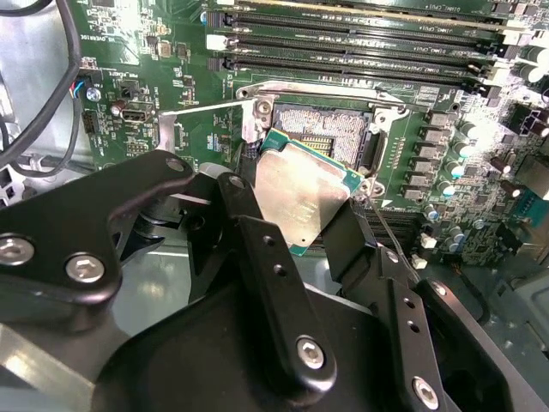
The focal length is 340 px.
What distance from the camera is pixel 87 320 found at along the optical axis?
0.062 m

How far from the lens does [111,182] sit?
0.294ft

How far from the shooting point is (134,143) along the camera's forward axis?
0.699 ft

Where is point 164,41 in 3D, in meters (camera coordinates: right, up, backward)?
(-0.059, 0.087, -0.181)

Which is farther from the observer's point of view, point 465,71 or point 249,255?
point 465,71

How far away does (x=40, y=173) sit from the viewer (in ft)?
0.553

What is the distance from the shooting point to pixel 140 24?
0.580ft

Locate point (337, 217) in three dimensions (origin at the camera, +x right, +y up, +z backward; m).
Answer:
(0.029, -0.006, -0.152)

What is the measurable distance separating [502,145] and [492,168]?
1.7 cm

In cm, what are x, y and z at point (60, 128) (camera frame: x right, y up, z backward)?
(-14.0, 5.0, -22.2)

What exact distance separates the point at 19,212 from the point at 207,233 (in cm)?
5.5

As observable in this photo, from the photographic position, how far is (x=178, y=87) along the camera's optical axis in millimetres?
195

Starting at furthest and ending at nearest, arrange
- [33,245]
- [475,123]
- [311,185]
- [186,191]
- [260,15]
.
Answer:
[475,123], [260,15], [311,185], [186,191], [33,245]

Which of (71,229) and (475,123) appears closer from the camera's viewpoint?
(71,229)

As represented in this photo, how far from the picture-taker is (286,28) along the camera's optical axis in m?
0.175

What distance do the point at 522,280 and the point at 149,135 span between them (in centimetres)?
25.8

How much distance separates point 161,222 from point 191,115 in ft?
0.359

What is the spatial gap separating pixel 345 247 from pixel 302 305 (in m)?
0.067

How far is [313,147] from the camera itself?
213mm

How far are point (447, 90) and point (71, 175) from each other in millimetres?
255

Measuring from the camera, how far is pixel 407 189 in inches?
8.87

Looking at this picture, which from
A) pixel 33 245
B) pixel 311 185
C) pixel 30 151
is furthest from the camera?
pixel 30 151

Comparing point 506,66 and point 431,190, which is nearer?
point 506,66
